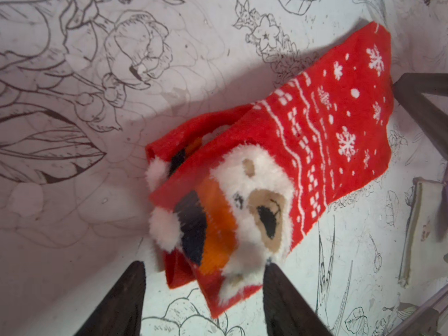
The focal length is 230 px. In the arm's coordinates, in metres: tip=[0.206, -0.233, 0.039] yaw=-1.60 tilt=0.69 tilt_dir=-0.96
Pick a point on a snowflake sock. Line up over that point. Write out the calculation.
Snowflake sock: pixel (245, 185)
Going straight down, the gripper lands at: (205, 275)
Offset right in the image ≈ 0.016 m
Offset up in the image ≈ 0.033 m
Image right, in the arm's axes = (cos(yaw), sin(yaw)) = (cos(-1.60), sin(-1.60)) = (-0.029, -1.000)
Image up, in the arm's axes = (-sin(yaw), cos(yaw)) = (1.000, -0.029)
Move = offset right × image right + offset up × image up = 0.016 × (-0.029, -1.000) + 0.033 × (1.000, -0.029) = (0.033, -0.017) m
New position = tip + move = (0.206, -0.233) + (0.033, -0.017) = (0.239, -0.250) m
Distance to move = √(0.033² + (-0.017)²) = 0.037 m
Already lined up (within 0.02 m)? 0.037 ≥ 0.02, so no
